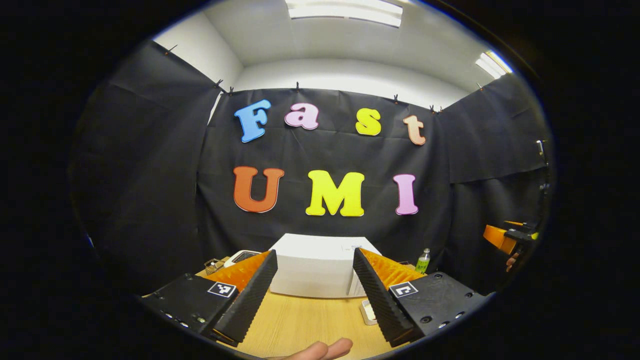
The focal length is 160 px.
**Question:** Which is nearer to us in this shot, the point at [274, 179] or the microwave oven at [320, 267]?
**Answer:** The microwave oven at [320, 267] sits closer.

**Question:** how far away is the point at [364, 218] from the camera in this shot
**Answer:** The point at [364, 218] sits about 92.0 centimetres away.

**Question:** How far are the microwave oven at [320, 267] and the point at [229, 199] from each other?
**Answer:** Approximately 72.1 centimetres.

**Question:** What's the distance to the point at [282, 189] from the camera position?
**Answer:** It's 93.3 centimetres away.

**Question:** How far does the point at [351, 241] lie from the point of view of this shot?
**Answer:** Somewhere near 68.7 centimetres.

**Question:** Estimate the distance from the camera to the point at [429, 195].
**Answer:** Close to 92.4 centimetres.

